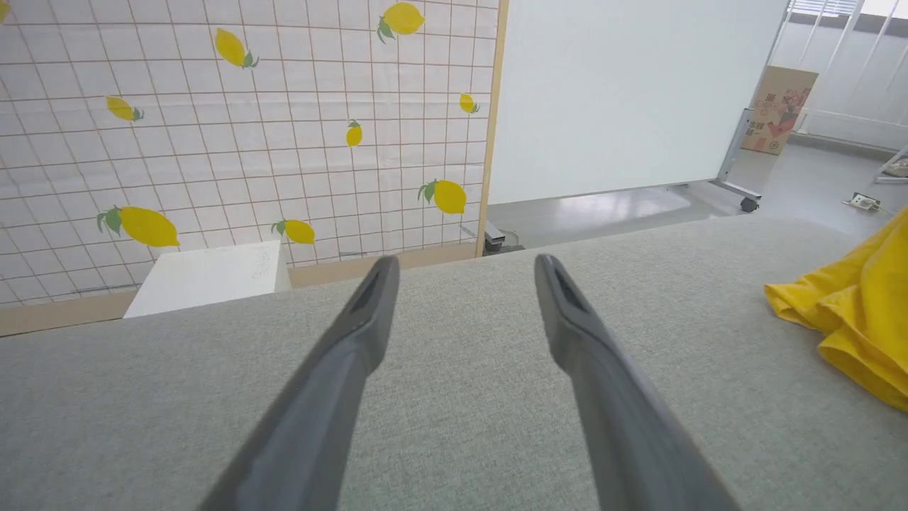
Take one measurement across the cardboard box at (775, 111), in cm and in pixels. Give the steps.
Physical size ≈ 48.2 cm
Opposite edges: (759, 151), (793, 69)
Apparent size = √((793 - 759)² + (151 - 69)²) = 89 px
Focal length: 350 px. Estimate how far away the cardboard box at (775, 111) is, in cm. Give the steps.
Depth = focal length · physical size / apparent size = 350 · 48.2 / 89 = 189.6 cm
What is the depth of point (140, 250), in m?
0.640
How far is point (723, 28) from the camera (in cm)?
103.5
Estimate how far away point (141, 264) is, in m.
0.653
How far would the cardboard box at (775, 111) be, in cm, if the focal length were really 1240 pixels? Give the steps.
Depth = focal length · physical size / apparent size = 1240 · 48.2 / 89 = 671.6 cm
